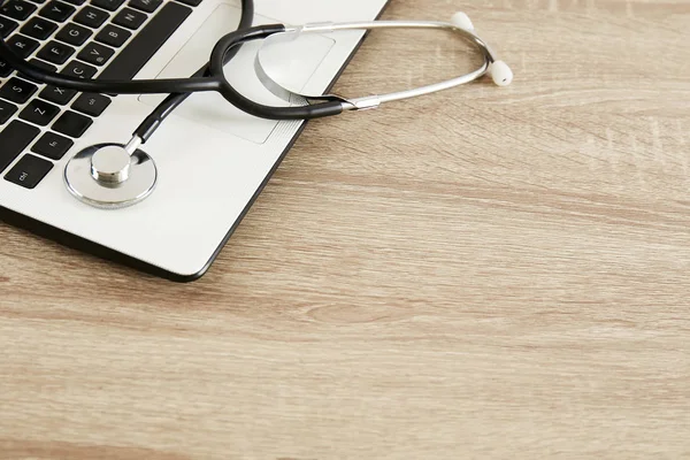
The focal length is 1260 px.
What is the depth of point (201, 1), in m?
0.68
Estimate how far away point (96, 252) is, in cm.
56.5
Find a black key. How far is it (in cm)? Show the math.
Pixel: (39, 113)
Edges: (20, 113), (59, 112)
Size in the image = sqrt((59 - 20)^2 + (113 - 112)^2) = 39 px
Actual size ≈ 1.9 cm
Depth = focal length * actual size / size in the image = 1260 * 1.9 / 39 = 61.4 cm
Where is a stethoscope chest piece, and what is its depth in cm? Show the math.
Pixel: (110, 176)
Edges: (64, 176), (156, 175)
Size in the image = sqrt((156 - 64)^2 + (176 - 175)^2) = 92 px
Actual size ≈ 4.2 cm
Depth = focal length * actual size / size in the image = 1260 * 4.2 / 92 = 57.5 cm
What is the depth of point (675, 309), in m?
0.59
